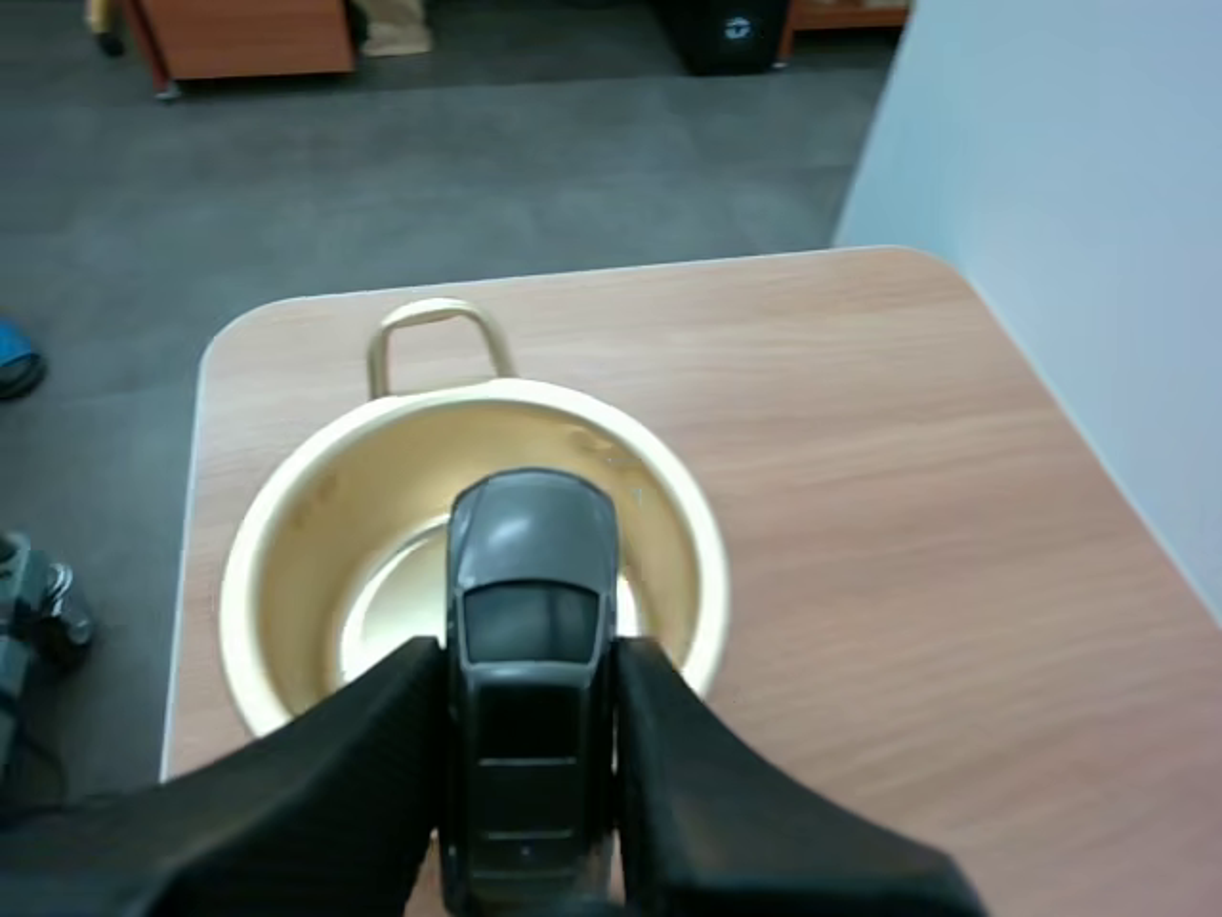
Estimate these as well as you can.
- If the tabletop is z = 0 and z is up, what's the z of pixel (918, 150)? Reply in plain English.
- Pixel (918, 150) is 3.7 cm above the tabletop.
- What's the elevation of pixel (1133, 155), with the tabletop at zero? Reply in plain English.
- Measured up from the tabletop, pixel (1133, 155) is at 11.9 cm.
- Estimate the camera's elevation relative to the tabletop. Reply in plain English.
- The lens's height over the tabletop is 30.6 cm.
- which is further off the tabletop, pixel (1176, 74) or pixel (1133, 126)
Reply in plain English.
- The one that's higher is pixel (1176, 74).
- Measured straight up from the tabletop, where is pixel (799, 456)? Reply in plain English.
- Relative to the tabletop, the height of pixel (799, 456) is 0.0 cm.
